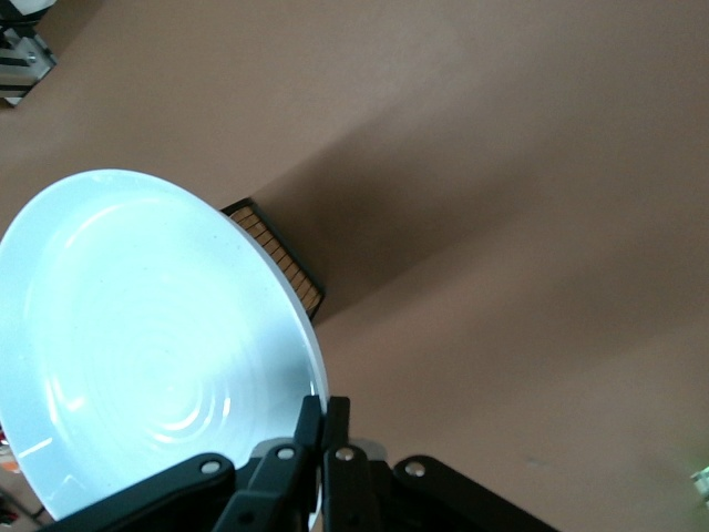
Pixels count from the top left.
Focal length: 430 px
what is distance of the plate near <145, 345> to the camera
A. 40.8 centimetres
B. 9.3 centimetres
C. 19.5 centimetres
C
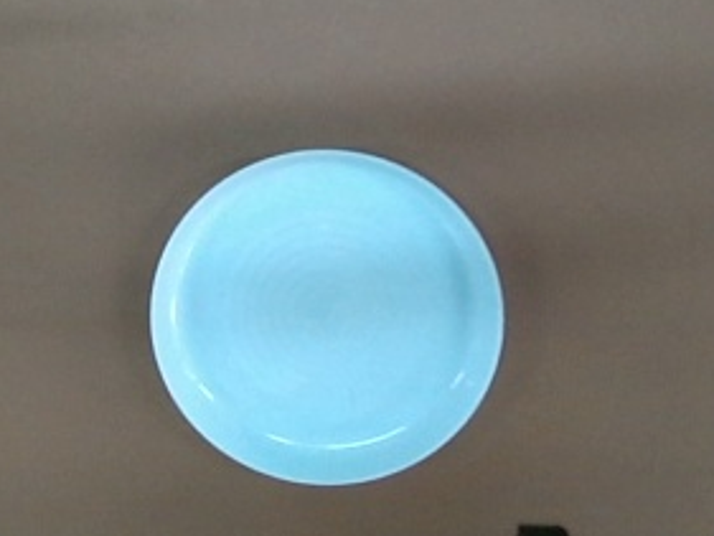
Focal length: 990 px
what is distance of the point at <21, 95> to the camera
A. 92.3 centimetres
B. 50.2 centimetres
B
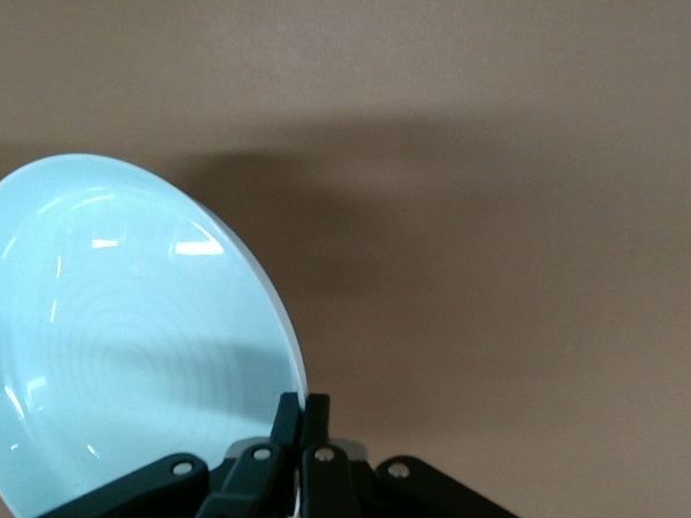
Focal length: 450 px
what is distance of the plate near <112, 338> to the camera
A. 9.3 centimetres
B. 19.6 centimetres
B
